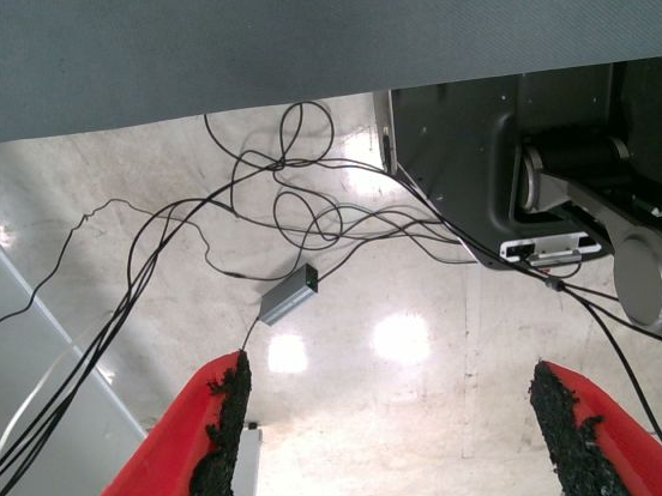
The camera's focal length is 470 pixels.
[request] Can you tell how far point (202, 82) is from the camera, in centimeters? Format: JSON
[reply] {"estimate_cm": 18.7}
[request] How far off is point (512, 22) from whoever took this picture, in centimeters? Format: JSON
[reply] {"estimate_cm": 17.5}
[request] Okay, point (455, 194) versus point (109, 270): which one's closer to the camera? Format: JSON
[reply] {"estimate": "point (455, 194)"}
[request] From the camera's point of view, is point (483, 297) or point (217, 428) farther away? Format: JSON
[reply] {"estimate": "point (483, 297)"}
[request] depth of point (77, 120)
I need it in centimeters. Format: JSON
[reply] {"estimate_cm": 19.7}
